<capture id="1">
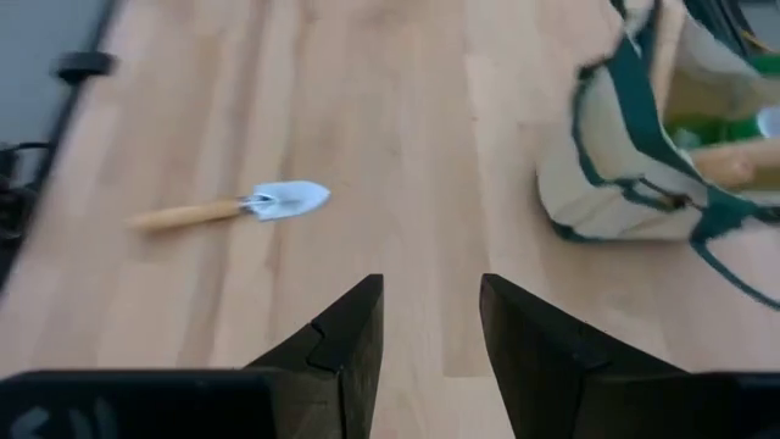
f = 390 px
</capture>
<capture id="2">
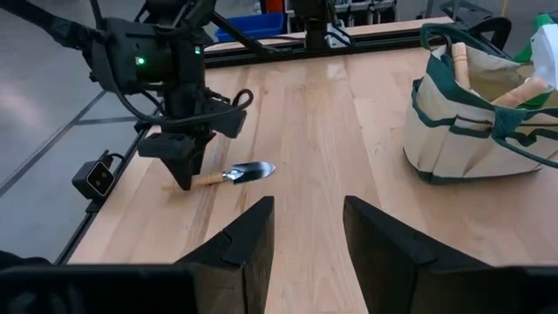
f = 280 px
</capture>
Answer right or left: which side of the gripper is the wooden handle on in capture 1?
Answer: left
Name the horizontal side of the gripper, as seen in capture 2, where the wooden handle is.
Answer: right
